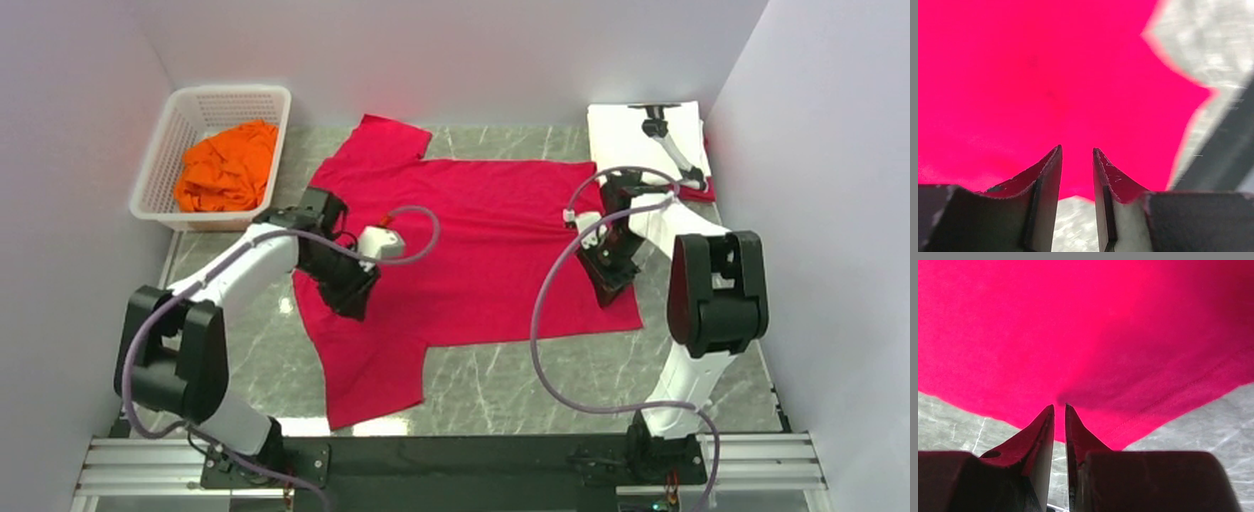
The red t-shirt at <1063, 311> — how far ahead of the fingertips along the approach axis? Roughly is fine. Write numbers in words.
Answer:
Seventeen millimetres
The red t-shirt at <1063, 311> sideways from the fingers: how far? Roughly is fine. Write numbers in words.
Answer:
Right: three millimetres
